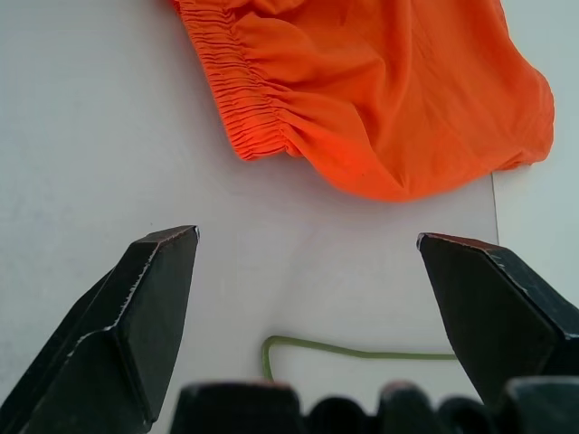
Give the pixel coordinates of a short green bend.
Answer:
(298, 342)

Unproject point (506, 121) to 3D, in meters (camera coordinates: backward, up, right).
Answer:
(-0.300, 0.080, 0.187)

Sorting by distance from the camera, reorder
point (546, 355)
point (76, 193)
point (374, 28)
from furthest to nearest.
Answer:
point (374, 28)
point (76, 193)
point (546, 355)

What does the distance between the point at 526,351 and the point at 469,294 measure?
0.017m

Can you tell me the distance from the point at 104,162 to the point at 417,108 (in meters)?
0.205

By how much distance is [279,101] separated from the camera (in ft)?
0.560

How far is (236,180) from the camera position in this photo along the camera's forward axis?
0.184 m

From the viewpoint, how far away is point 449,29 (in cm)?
28.7

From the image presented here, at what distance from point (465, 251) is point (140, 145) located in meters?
0.143

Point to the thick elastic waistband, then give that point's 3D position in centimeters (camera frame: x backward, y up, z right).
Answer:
(249, 99), at (-16.5, 5.4, -1.7)

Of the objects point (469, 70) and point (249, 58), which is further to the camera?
point (469, 70)

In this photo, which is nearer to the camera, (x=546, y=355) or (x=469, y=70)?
(x=546, y=355)

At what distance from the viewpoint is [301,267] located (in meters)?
0.195

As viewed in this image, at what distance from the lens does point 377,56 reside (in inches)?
8.51

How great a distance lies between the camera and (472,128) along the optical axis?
0.913 feet

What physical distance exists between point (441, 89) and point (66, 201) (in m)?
0.261

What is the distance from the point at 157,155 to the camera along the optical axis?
167 millimetres

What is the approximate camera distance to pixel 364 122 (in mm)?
211

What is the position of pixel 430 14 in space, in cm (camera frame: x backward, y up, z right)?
(-27.4, 15.7, 11.2)
